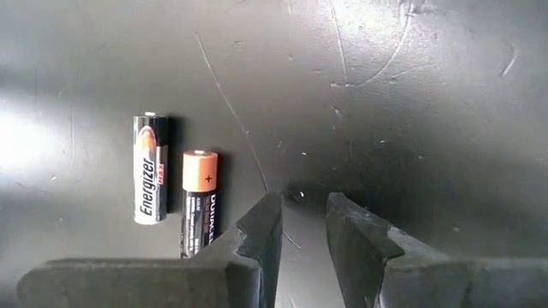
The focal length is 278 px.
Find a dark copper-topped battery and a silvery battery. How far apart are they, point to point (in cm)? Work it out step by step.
Dark copper-topped battery: at (201, 201), depth ≈ 11.7 cm
Silvery battery: at (150, 167), depth ≈ 12.2 cm
Gap in the image plane ≈ 2.8 cm
Depth gap = 12.2 - 11.7 = 0.5 cm
Distance = √(gap in the image plane² + depth gap²) = √(2.8² + 0.5²) = 2.8 cm
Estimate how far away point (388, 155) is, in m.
0.100
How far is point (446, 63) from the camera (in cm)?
9.1
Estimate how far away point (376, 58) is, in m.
0.097
